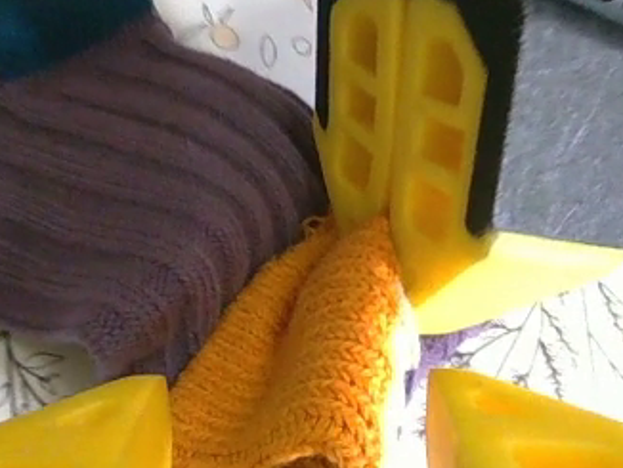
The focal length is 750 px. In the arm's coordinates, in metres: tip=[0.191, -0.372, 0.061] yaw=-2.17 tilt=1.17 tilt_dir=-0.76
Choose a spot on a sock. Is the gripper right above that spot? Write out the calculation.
Sock: pixel (287, 407)
Spot straight below the gripper: (255, 445)
Offset right in the picture ≈ 0.005 m
Offset up in the picture ≈ 0.006 m
Picture right, in the arm's axes = (cos(yaw), sin(yaw)) = (cos(-2.17), sin(-2.17)) = (-0.564, -0.826)
Picture up, in the arm's axes = (-sin(yaw), cos(yaw)) = (0.826, -0.564)
Move = offset right × picture right + offset up × picture up = 0.005 × (-0.564, -0.826) + 0.006 × (0.826, -0.564) = (0.002, -0.008) m
Target = tip + move = (0.191, -0.372) + (0.002, -0.008) = (0.193, -0.380) m
Distance to move = √(0.002² + (-0.008)²) = 0.008 m
Lined up (within 0.02 m)? 0.008 < 0.02, so yes
